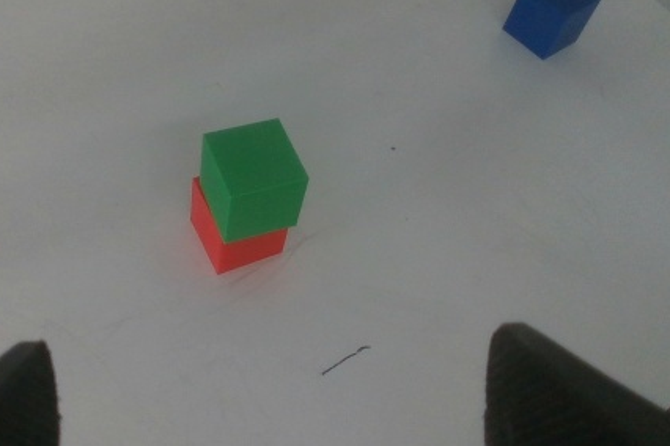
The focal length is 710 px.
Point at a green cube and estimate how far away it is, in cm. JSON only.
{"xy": [252, 175], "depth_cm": 42.1}
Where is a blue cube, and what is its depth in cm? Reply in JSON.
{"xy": [549, 16], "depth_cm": 64.0}
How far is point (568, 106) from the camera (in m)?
0.63
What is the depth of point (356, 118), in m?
0.61
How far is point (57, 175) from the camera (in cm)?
53.9
